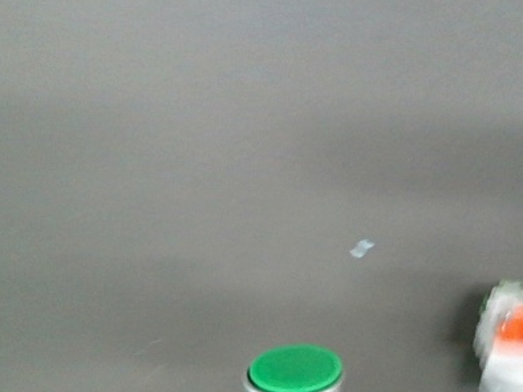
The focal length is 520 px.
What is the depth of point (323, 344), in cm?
28.7
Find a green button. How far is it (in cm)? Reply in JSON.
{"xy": [292, 370], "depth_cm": 13.2}
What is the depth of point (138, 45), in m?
0.224
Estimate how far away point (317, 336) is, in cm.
28.5
